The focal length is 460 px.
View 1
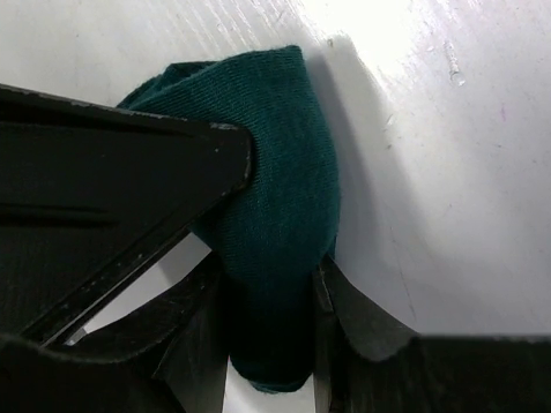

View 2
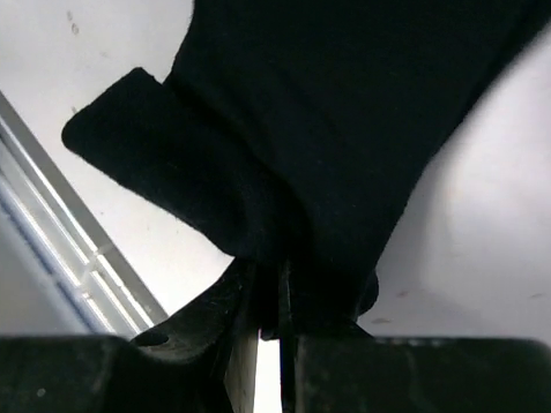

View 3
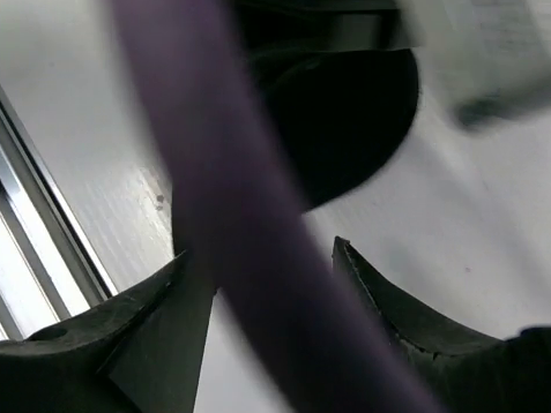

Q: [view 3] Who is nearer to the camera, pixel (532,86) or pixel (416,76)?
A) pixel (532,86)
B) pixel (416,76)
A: A) pixel (532,86)
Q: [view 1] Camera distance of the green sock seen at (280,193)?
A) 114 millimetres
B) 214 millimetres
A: A) 114 millimetres
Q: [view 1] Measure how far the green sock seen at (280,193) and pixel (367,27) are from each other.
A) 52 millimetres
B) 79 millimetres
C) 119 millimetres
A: A) 52 millimetres
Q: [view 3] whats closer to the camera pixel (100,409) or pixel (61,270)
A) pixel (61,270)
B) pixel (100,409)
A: B) pixel (100,409)
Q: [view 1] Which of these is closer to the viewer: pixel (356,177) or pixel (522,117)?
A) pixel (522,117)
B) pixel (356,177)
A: A) pixel (522,117)
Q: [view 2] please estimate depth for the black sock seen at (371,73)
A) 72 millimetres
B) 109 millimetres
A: B) 109 millimetres
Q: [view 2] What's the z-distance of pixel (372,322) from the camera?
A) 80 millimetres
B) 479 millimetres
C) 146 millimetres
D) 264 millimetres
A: C) 146 millimetres
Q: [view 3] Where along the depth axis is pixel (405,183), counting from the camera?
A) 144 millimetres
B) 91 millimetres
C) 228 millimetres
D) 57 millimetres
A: C) 228 millimetres
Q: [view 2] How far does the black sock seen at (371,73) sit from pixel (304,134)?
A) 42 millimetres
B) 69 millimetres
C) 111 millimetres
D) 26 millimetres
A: D) 26 millimetres
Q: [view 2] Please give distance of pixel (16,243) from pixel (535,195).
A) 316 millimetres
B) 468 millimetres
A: A) 316 millimetres
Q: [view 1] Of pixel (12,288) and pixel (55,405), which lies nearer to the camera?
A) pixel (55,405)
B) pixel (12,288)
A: A) pixel (55,405)
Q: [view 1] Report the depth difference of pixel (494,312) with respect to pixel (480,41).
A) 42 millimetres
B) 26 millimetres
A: B) 26 millimetres
